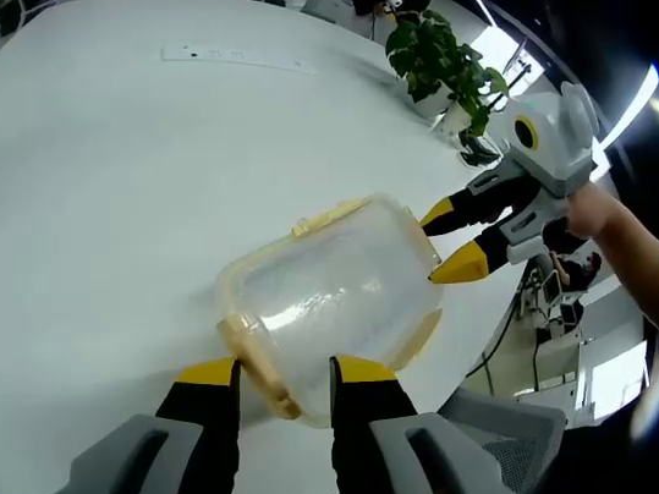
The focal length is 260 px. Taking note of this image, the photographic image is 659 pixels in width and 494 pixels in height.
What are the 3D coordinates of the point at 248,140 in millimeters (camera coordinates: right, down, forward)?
(-87, -119, 259)

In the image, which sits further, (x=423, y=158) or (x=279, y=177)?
(x=423, y=158)

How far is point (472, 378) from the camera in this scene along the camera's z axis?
4.904 ft

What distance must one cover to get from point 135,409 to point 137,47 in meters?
0.481

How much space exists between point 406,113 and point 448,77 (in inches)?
6.06

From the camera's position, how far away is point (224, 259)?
0.632 ft

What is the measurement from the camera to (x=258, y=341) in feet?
0.368

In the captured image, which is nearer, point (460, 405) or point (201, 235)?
point (201, 235)

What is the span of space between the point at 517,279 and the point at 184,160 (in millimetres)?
734

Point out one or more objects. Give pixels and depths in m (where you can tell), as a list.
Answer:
- clear plastic food container (330, 290)
- potted plant (446, 65): 0.460 m
- yellow latch (257, 364): 0.107 m

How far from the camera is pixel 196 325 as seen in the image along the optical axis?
0.526ft

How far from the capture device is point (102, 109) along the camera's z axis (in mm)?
170

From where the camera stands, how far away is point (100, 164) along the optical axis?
0.513 feet

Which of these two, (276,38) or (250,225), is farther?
(276,38)

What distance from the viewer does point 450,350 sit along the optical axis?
293 millimetres

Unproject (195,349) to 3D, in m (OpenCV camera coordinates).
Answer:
(-0.092, 0.073, 0.153)

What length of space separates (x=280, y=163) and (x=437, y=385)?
1.033 ft

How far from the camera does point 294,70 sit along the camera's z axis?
39.0cm
